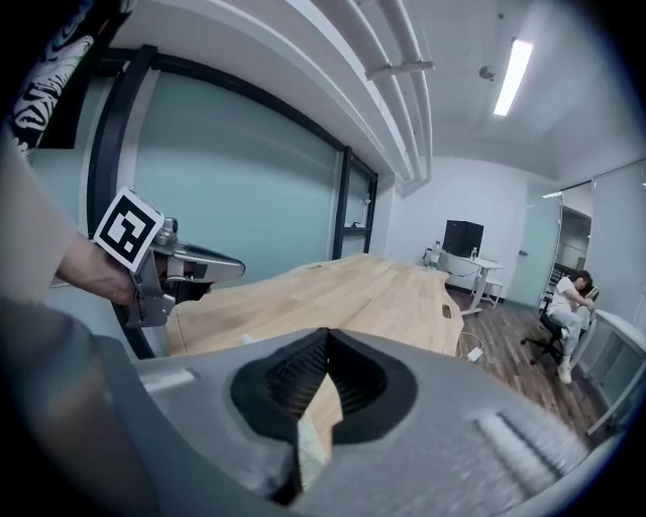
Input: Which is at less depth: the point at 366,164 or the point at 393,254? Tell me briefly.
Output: Closer: the point at 366,164
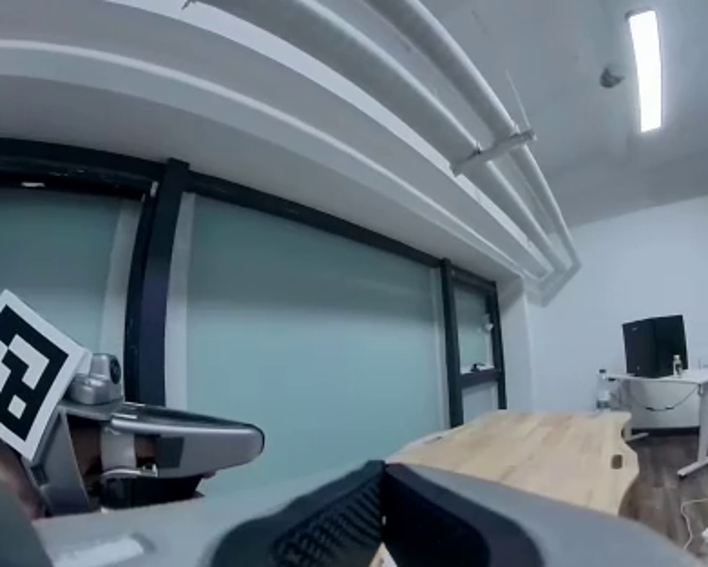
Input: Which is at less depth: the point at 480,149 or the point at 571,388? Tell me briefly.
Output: Closer: the point at 480,149
